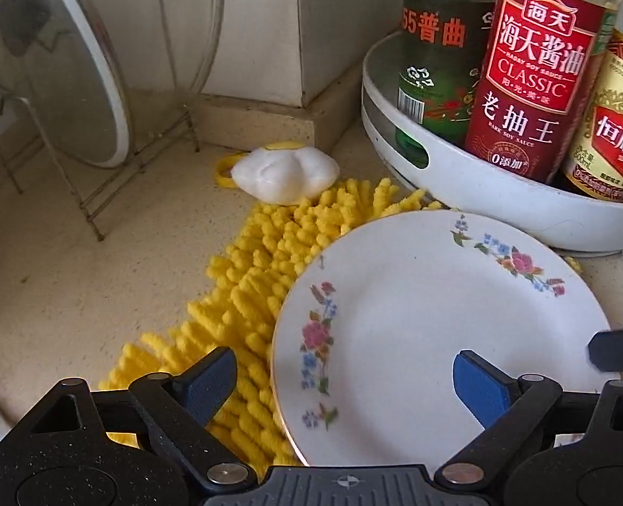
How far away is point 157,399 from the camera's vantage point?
0.086 meters

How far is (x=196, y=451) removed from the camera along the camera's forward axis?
65mm

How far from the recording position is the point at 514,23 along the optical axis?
0.144m

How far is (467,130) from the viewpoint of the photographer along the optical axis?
0.217 metres

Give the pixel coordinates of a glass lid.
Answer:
(45, 36)

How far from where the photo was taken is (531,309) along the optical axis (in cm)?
18.4

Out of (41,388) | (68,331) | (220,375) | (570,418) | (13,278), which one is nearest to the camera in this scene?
(570,418)

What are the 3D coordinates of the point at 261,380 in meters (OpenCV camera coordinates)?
(-0.023, 0.056, 0.169)

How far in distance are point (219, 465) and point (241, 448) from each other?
0.102m

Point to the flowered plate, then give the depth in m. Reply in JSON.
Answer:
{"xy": [434, 324], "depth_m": 0.185}

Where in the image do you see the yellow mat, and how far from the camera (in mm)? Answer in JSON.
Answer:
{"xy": [263, 276], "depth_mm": 198}

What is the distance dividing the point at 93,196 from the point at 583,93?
33.2 cm

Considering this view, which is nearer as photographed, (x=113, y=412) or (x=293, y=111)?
(x=113, y=412)

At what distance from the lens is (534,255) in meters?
0.196

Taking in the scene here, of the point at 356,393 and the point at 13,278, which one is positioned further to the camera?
the point at 13,278

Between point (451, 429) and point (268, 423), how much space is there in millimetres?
79

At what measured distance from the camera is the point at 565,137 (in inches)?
6.94

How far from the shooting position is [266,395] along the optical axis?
0.166m

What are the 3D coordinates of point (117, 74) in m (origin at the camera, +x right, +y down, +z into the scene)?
(-0.100, -0.090, 0.170)
